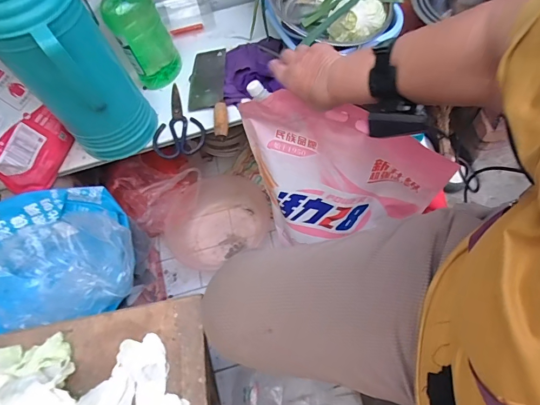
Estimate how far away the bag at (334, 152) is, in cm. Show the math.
Edges: (238, 111), (456, 168)
Physical span across the view ≈ 41.9 cm
Apparent span = √((456 - 238)² + (168 - 111)²) = 225 px
Focal length ≈ 370 px
Depth = focal length × physical span / apparent span = 370 × 41.9 / 225 = 68.9 cm
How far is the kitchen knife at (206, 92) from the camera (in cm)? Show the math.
Edges: (213, 50), (217, 136)
Physical span across the view ≈ 18.4 cm
Apparent span = √((217 - 213)² + (136 - 50)²) = 86 px
Depth = focal length × physical span / apparent span = 370 × 18.4 / 86 = 79.2 cm
